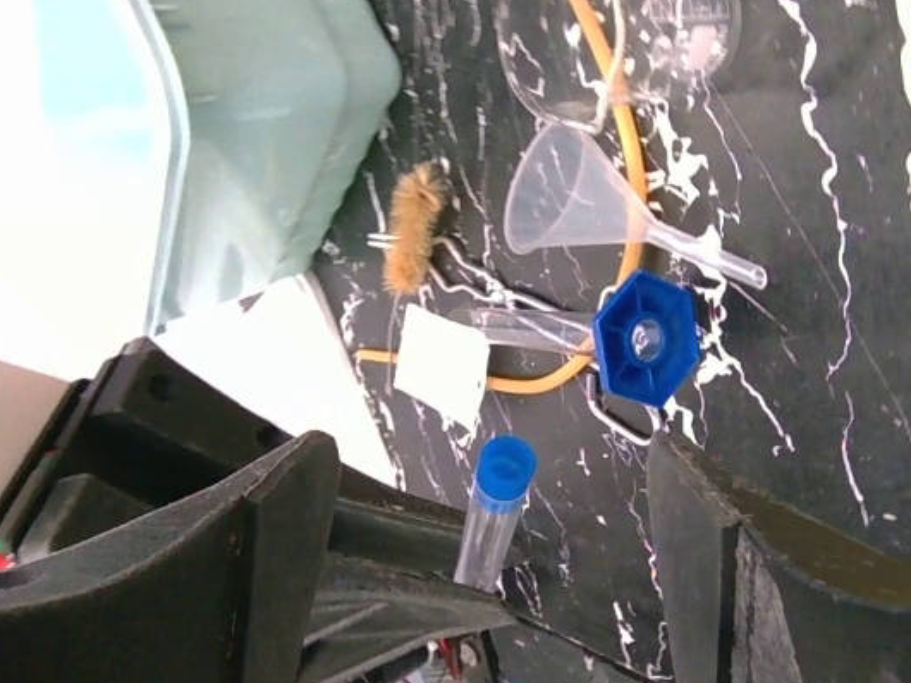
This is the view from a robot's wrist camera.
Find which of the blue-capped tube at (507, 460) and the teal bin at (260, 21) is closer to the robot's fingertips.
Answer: the blue-capped tube
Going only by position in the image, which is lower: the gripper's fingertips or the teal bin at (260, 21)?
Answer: the gripper's fingertips
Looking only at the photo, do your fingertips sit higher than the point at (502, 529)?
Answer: yes
